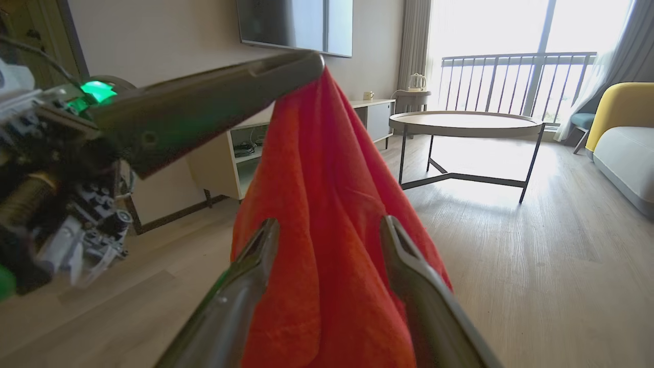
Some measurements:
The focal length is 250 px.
Let me know the depth of the surface at 256,49.
Answer:
approximately 1.60 m
Under 2 m from the camera, the surface at 381,72? Yes or no?
Answer:
no
How far away from the viewer does the surface at 565,280 sit?
Answer:
approximately 0.83 m
Looking at this photo, what's the depth of the surface at 547,77?
Answer:
approximately 2.61 m
From where this photo was taken, how far away is the surface at 580,31?
Answer:
approximately 2.34 m
